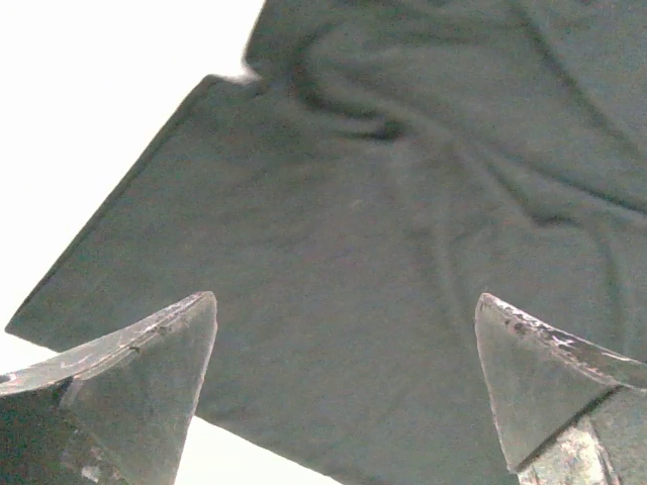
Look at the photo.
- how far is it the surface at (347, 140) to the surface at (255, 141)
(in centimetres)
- 5.5 cm
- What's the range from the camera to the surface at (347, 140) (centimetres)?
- 26.2 cm
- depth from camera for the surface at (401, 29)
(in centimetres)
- 25.8 cm
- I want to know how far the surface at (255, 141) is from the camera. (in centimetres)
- 24.9 cm
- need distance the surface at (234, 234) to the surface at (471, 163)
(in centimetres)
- 16.2 cm
